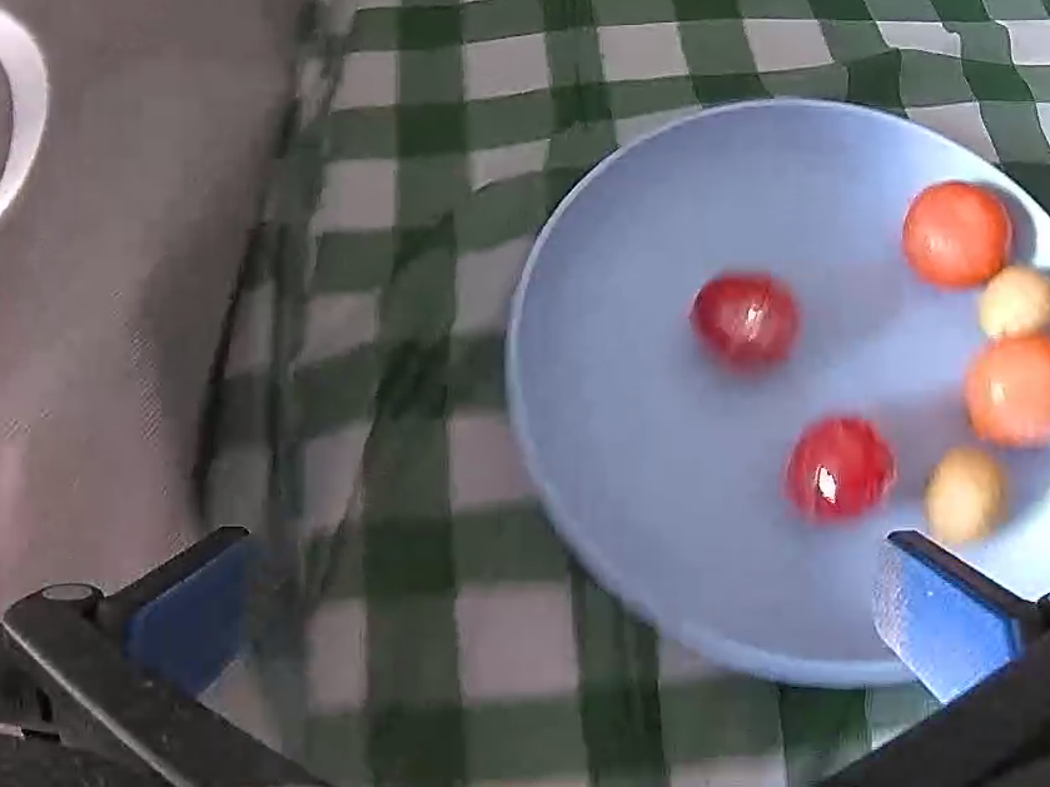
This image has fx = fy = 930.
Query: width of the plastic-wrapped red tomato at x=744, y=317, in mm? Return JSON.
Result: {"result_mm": 34}
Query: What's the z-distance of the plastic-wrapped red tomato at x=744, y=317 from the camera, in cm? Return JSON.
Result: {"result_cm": 28.4}
